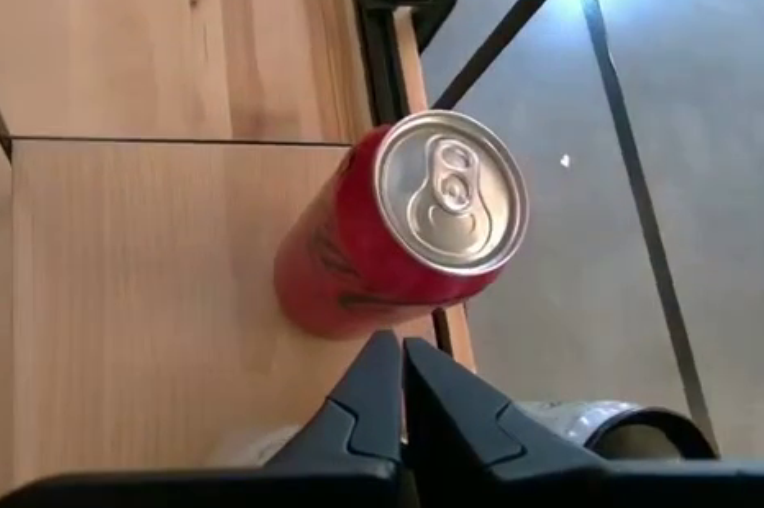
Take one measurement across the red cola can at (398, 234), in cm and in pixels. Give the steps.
Actual size ≈ 5.9 cm
Edge pixels: (364, 137), (426, 312)
Size in the image = √((426 − 364)² + (312 − 137)²) = 186 px
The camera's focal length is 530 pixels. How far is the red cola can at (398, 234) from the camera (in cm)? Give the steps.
Depth = focal length × actual size ÷ size in the image = 530 × 5.9 ÷ 186 = 16.8 cm
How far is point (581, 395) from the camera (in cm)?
142.8
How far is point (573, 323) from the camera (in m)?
1.48
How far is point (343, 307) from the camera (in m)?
0.20
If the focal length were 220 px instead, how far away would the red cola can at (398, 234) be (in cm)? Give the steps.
Depth = focal length × actual size ÷ size in the image = 220 × 5.9 ÷ 186 = 7.0 cm
